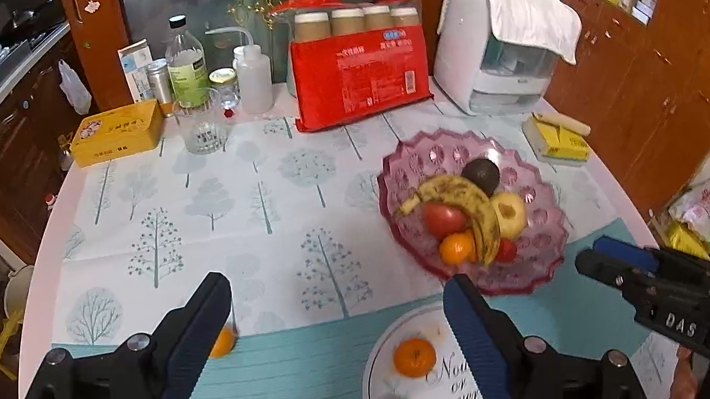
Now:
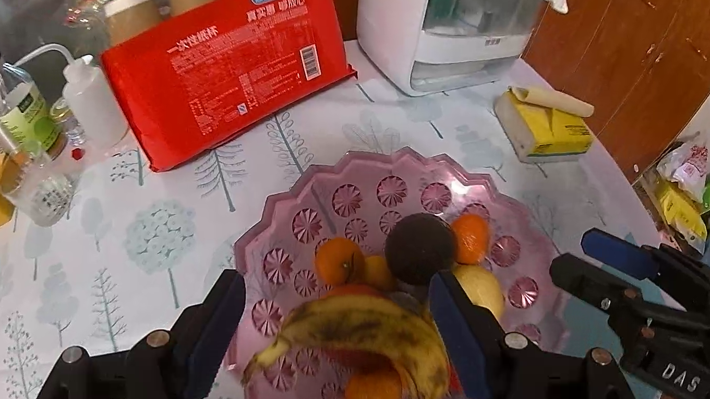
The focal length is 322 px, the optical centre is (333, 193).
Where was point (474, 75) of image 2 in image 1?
[510, 106]
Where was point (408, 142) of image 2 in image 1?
hidden
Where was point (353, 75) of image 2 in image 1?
[431, 97]
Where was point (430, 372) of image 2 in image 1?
[491, 226]
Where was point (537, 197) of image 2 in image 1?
[549, 181]
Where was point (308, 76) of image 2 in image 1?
[407, 90]
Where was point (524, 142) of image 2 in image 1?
[540, 147]
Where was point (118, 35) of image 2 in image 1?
[302, 36]
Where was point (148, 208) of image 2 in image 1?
[298, 151]
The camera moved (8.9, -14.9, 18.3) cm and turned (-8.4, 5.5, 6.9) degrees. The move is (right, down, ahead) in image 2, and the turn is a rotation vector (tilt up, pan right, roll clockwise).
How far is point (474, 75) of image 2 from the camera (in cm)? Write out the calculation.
Same point in image 1: (510, 106)
Lens distortion: too large to triangulate
Estimated depth ≈ 44.5 cm
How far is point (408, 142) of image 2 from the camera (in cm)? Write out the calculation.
Same point in image 1: hidden, so can't triangulate
Estimated depth ≈ 38.6 cm
